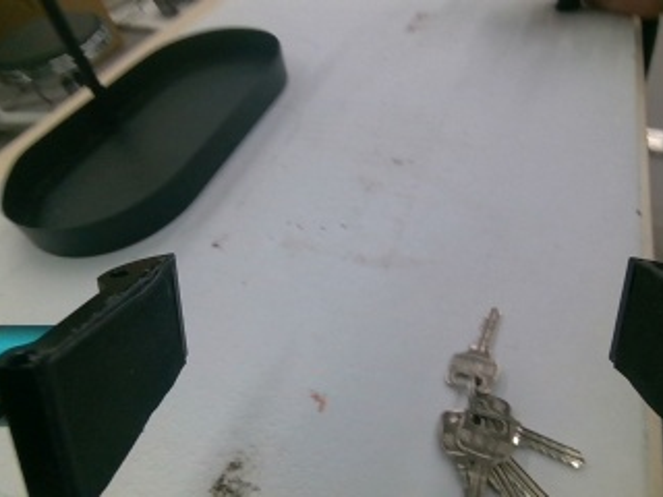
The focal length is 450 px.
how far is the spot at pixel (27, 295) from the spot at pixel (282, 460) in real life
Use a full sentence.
distance from the spot at pixel (282, 460) to the spot at pixel (27, 295) is roughly 21.5 centimetres
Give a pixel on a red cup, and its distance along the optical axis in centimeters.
I don't see a red cup.
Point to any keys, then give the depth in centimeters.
(487, 421), 19.7 centimetres
